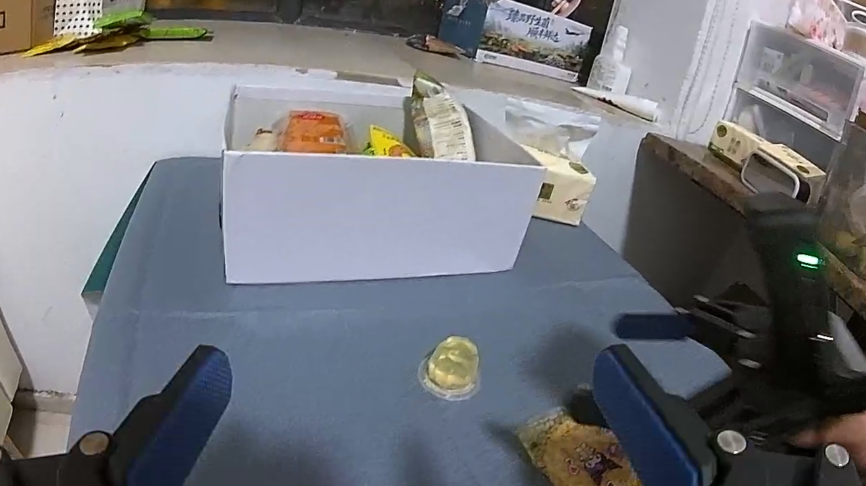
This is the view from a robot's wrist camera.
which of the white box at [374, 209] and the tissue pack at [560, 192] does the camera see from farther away the tissue pack
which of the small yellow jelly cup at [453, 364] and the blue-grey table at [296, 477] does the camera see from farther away the small yellow jelly cup
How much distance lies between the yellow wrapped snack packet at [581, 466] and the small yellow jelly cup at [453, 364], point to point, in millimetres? approx. 117 millimetres
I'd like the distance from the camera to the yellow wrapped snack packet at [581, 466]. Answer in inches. approx. 9.3 inches
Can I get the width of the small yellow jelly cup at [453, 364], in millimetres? approx. 43 millimetres
